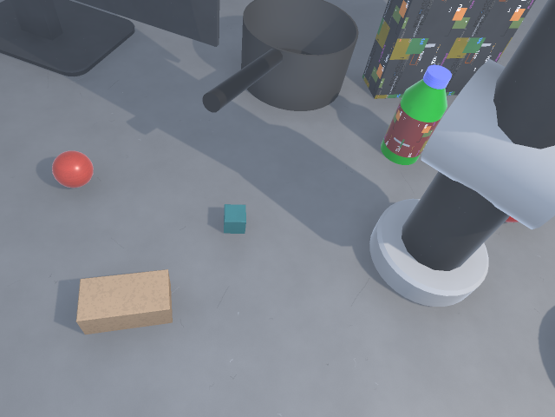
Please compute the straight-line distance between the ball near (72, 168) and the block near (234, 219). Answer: That's roughly 18.8 cm.
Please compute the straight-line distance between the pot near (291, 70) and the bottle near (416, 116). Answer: That's roughly 17.9 cm.
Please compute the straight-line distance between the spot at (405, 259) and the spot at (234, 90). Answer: That's roughly 26.1 cm.
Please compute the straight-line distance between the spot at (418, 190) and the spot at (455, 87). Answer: That's roughly 24.7 cm.
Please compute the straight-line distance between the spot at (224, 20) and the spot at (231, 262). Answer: That's roughly 50.6 cm.
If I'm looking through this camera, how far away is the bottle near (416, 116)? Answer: 51.3 cm or so.
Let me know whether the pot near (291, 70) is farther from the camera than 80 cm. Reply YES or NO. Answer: NO
